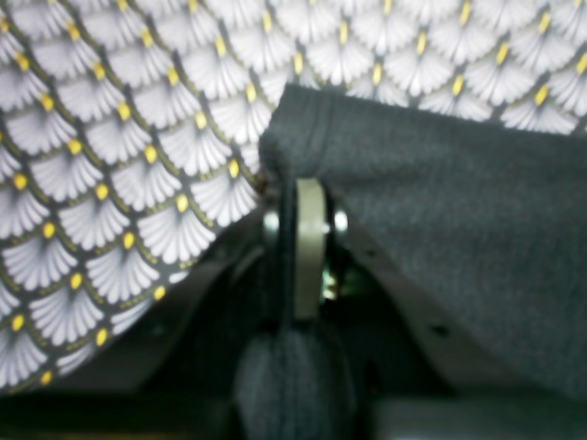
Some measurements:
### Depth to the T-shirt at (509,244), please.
approx. 13.6 cm

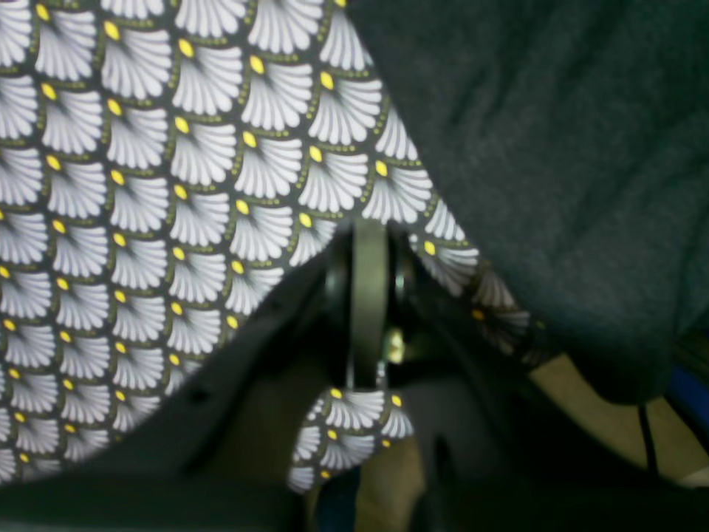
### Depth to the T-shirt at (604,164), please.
approx. 13.2 cm

